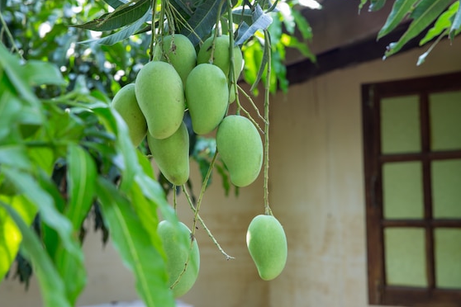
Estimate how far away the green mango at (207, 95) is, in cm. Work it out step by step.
Opposite edges: (201, 63), (210, 132)
True size ≈ 7.1 cm
Apparent size = √((210 − 201)² + (132 − 63)²) = 70 px
Focal length ≈ 700 px
Depth = focal length × true size / apparent size = 700 × 7.1 / 70 = 71.0 cm
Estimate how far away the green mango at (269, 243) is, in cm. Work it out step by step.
Opposite edges: (257, 215), (278, 276)
True size ≈ 7.1 cm
Apparent size = √((278 − 257)² + (276 − 215)²) = 65 px
Depth = focal length × true size / apparent size = 700 × 7.1 / 65 = 76.5 cm
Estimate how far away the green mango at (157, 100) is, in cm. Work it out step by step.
Opposite edges: (148, 62), (174, 133)
True size ≈ 7.5 cm
Apparent size = √((174 − 148)² + (133 − 62)²) = 76 px
Depth = focal length × true size / apparent size = 700 × 7.5 / 76 = 69.1 cm
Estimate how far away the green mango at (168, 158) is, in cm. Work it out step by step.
Opposite edges: (182, 122), (182, 185)
True size ≈ 6.6 cm
Apparent size = 185 − 122 = 63 px
Depth = focal length × true size / apparent size = 700 × 6.6 / 63 = 73.3 cm
